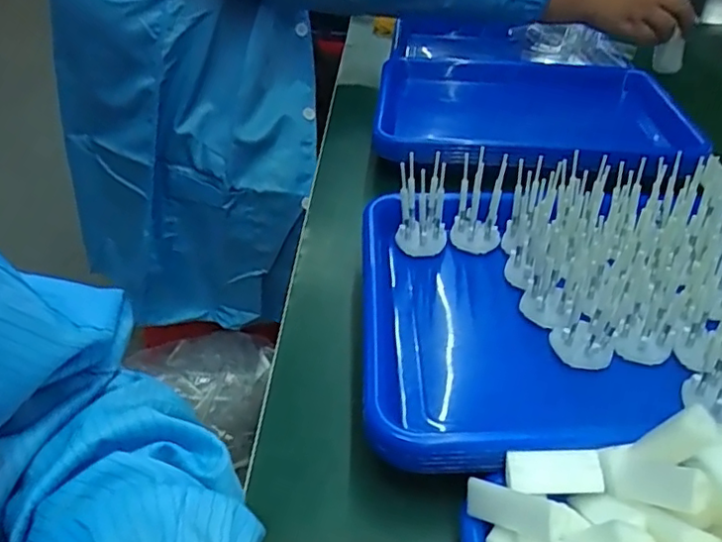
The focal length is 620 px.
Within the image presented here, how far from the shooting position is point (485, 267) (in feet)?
1.526

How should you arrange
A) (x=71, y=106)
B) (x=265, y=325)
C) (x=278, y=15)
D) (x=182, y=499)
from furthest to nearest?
(x=265, y=325), (x=71, y=106), (x=278, y=15), (x=182, y=499)

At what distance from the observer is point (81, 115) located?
1.039 metres

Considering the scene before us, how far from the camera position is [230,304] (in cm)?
115.7

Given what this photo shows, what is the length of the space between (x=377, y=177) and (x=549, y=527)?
0.463 meters

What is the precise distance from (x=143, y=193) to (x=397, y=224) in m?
0.700

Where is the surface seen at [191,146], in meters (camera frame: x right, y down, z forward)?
(-0.267, -0.199, 0.995)

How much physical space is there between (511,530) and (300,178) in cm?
79.1

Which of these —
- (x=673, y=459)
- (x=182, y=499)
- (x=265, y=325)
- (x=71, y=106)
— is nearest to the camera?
(x=182, y=499)

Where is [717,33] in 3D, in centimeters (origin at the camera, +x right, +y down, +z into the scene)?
(124.9, -83.3, 207.5)

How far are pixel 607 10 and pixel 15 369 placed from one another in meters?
0.863

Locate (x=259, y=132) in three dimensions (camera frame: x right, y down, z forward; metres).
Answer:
(-0.160, -0.222, 0.995)

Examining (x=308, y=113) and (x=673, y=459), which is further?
(x=308, y=113)

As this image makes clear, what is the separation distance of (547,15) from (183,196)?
632mm

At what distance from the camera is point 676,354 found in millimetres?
383

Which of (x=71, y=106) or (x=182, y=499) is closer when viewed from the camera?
(x=182, y=499)

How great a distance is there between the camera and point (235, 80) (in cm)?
98.0

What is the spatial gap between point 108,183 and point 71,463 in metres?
0.919

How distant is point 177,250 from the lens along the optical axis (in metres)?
1.116

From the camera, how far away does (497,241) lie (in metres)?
0.478

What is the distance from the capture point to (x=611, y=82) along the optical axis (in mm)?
753

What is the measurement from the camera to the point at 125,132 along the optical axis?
1013mm

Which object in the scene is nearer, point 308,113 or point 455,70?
point 455,70
